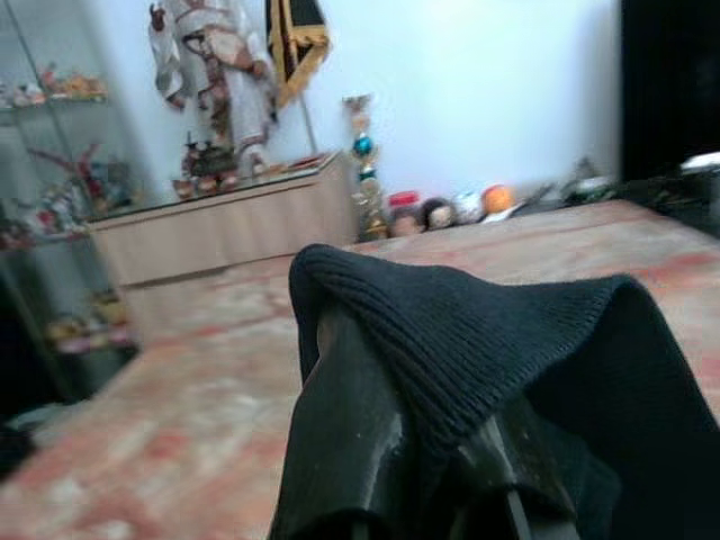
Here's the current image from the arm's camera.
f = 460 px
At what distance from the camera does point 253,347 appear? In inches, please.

22.8 inches or so.

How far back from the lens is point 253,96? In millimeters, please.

Point 253,96 sits about 1317 millimeters away.

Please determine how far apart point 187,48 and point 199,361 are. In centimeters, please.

Close to 105.9 centimeters.

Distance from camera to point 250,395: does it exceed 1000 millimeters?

no

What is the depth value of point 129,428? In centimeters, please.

Its depth is about 45.9 centimeters.

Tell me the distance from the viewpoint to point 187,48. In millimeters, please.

Its depth is about 1276 millimeters.

